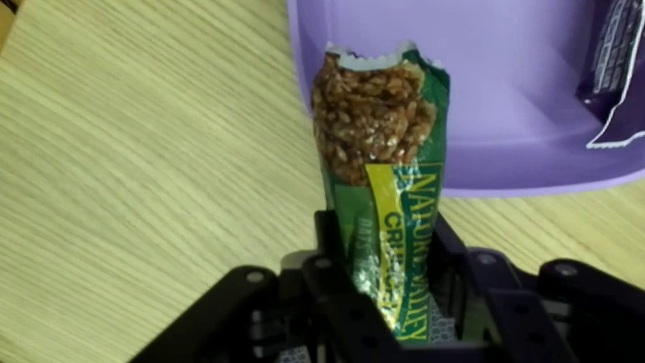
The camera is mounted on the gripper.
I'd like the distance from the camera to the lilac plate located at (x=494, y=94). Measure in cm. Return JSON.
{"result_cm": 22.1}

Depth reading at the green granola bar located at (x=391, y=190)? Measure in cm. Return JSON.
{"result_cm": 14.0}

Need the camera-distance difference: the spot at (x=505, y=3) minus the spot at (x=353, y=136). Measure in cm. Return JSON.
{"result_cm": 7.1}

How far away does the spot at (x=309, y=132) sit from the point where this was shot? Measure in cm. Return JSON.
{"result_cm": 22.6}

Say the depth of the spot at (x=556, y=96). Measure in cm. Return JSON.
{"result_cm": 22.2}

